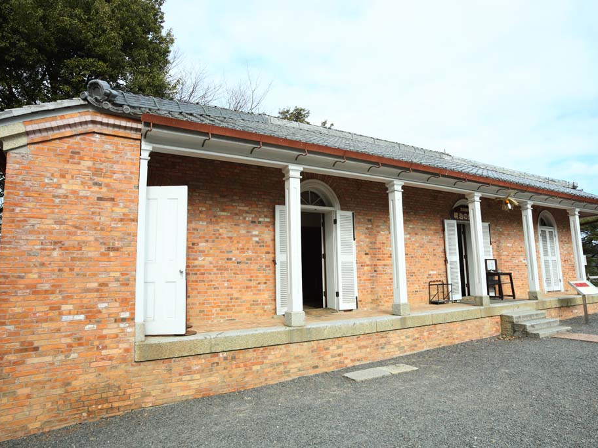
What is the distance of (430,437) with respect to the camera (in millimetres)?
3188

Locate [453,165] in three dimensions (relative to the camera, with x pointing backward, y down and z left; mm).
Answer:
(-9638, -1549, -4109)

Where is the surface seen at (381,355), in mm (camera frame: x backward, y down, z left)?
(-6097, 2198, -1371)

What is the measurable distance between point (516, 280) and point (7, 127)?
1156cm

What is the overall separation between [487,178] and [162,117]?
6669 mm

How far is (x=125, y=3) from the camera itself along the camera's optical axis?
455 inches

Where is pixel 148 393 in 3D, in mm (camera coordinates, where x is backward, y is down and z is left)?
(-4349, 1977, 1759)

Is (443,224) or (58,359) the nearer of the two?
(58,359)

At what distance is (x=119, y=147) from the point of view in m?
4.65

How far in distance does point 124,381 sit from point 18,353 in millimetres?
1081

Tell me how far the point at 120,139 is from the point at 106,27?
8.36 metres

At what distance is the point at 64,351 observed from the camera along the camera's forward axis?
13.2ft

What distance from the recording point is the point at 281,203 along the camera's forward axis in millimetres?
7032

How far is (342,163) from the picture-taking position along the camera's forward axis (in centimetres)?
638

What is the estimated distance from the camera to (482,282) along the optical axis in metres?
7.80

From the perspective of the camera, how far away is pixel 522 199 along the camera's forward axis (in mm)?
9103

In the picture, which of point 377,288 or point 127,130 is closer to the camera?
point 127,130

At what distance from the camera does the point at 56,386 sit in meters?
3.97

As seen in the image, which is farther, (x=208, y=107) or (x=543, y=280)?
(x=543, y=280)

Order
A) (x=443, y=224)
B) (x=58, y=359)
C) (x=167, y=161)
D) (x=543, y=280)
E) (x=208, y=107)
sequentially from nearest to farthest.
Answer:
(x=58, y=359)
(x=167, y=161)
(x=208, y=107)
(x=443, y=224)
(x=543, y=280)

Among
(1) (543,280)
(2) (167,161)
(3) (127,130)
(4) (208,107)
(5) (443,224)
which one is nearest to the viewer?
(3) (127,130)

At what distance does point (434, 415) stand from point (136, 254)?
149 inches

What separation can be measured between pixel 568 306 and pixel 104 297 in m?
10.5
